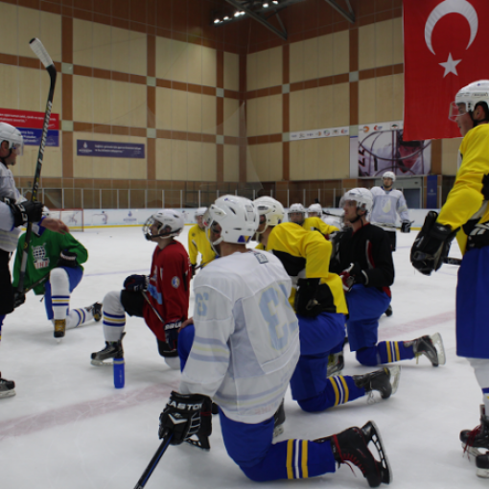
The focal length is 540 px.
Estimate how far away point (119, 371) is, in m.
3.395
